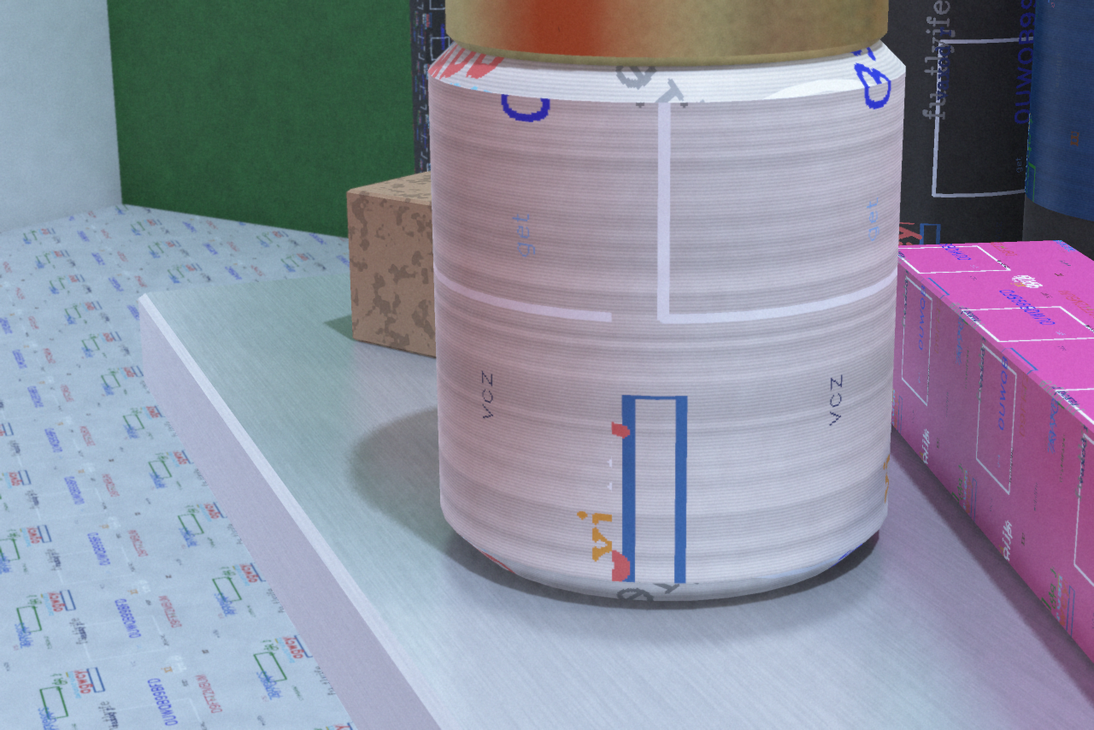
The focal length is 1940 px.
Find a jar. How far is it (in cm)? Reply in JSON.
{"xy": [665, 287], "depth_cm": 33.2}
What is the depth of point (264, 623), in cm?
230.3
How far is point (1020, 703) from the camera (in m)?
0.314
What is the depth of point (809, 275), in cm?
33.8
